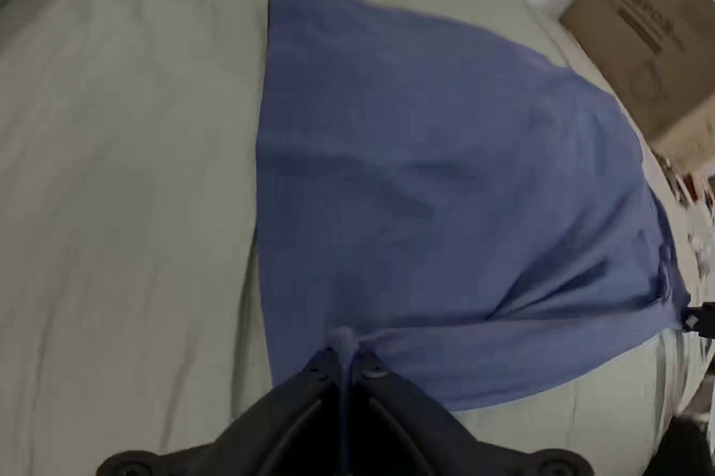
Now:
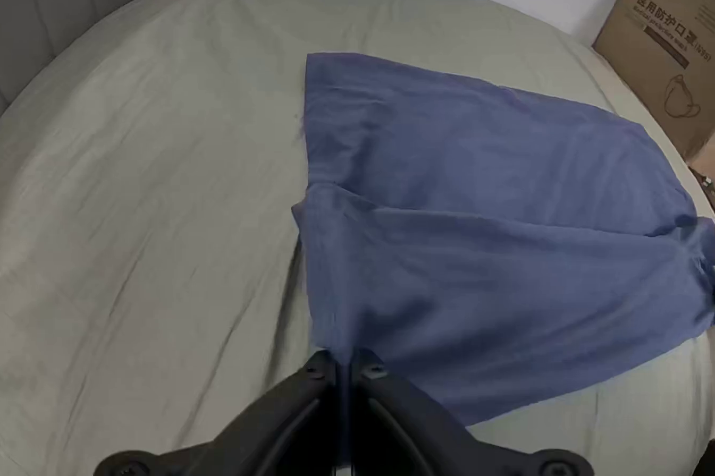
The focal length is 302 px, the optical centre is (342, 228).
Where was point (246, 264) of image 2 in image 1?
[178, 308]
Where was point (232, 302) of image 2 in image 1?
[168, 359]
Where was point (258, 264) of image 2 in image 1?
[192, 308]
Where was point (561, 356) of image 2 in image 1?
[539, 372]
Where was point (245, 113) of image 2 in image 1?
[168, 94]
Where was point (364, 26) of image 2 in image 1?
out of view
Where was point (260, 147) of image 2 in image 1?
[186, 141]
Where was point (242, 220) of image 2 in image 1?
[167, 246]
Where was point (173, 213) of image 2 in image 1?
[84, 241]
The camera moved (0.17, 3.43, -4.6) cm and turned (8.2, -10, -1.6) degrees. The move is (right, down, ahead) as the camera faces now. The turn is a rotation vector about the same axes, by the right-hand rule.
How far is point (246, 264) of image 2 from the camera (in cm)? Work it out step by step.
In image 1: (178, 308)
Lens distortion: too large to triangulate
Depth ~ 18.3 cm
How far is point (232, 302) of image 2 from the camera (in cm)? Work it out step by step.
In image 1: (168, 359)
Lens distortion: too large to triangulate
Depth ~ 16.9 cm
